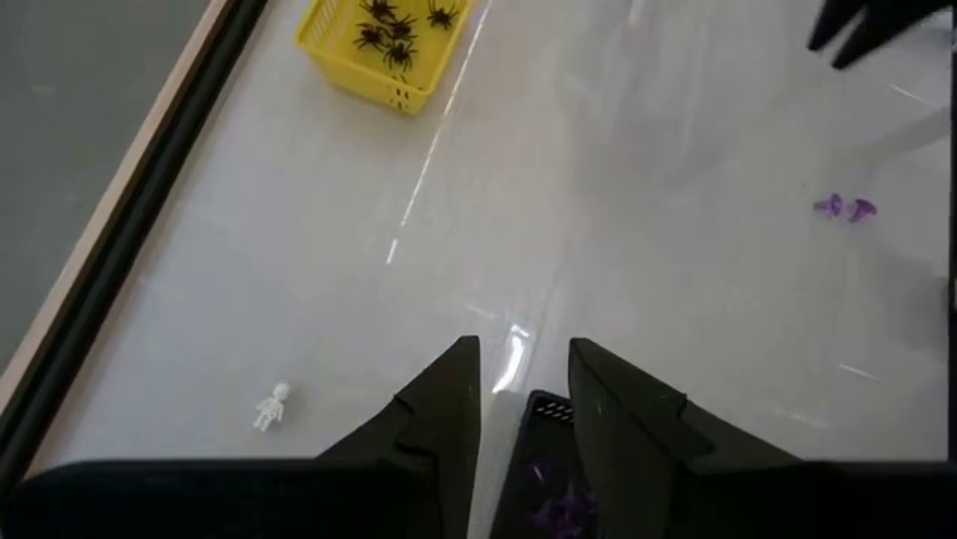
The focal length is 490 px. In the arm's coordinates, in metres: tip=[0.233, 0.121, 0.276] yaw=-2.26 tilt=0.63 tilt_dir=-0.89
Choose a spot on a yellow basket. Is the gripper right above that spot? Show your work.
Yellow basket: pixel (399, 89)
Spot straight below the gripper: (445, 395)
Gap right in the image: about -0.044 m
Gap up in the image: about 0.234 m
Image right, in the arm's axes = (cos(yaw), sin(yaw)) = (cos(-2.26), sin(-2.26)) = (-0.636, -0.772)
Image up, in the arm's axes = (-sin(yaw), cos(yaw)) = (0.772, -0.636)
Move = gap right * image right + gap up * image up = -0.044 * (-0.636, -0.772) + 0.234 * (0.772, -0.636) = (0.209, -0.115) m
Target = tip + move = (0.233, 0.121) + (0.209, -0.115) = (0.442, 0.006) m
Distance to move = sqrt(0.209^2 + (-0.115)^2) = 0.239 m
Lined up (within 0.02 m)? 0.239 >= 0.02, so no
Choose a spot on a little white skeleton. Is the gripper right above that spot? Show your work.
Little white skeleton: pixel (271, 406)
Spot straight below the gripper: (445, 395)
Gap right in the image: about -0.127 m
Gap up in the image: about -0.008 m
Image right, in the arm's axes = (cos(yaw), sin(yaw)) = (cos(-2.26), sin(-2.26)) = (-0.636, -0.772)
Image up, in the arm's axes = (-sin(yaw), cos(yaw)) = (0.772, -0.636)
Move = gap right * image right + gap up * image up = -0.127 * (-0.636, -0.772) + (-0.008) * (0.772, -0.636) = (0.075, 0.103) m
Target = tip + move = (0.233, 0.121) + (0.075, 0.103) = (0.308, 0.224) m
Distance to move = sqrt(0.075^2 + 0.103^2) = 0.127 m
Lined up (within 0.02 m)? 0.127 >= 0.02, so no
